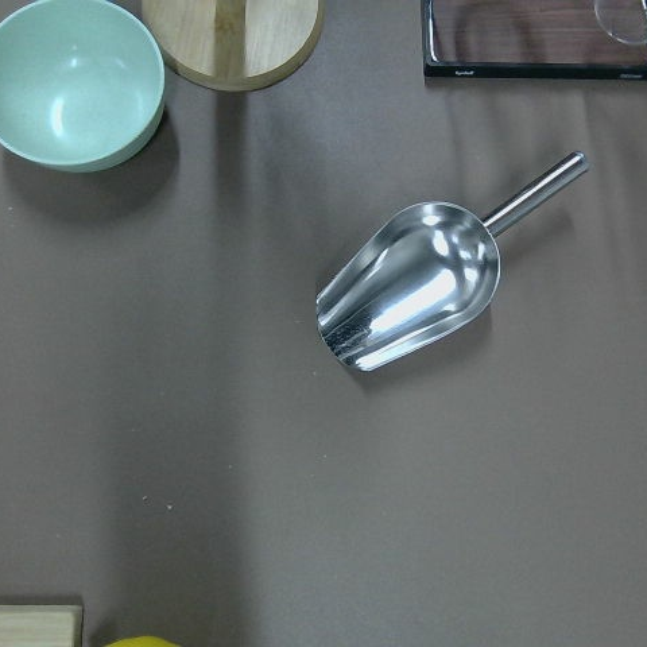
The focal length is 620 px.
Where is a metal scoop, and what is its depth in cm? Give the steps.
Position in the image: (423, 276)
Edges: (411, 207), (494, 289)
Span in pixels = sqrt((494 - 411)^2 + (289 - 207)^2) = 117 px
Physical span ≈ 8.9 cm
Distance from the camera = focal length * physical span / span in pixels = 620 * 8.9 / 117 = 47.2 cm
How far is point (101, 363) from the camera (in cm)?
47.0
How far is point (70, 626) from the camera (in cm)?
42.2
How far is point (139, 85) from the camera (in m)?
0.496
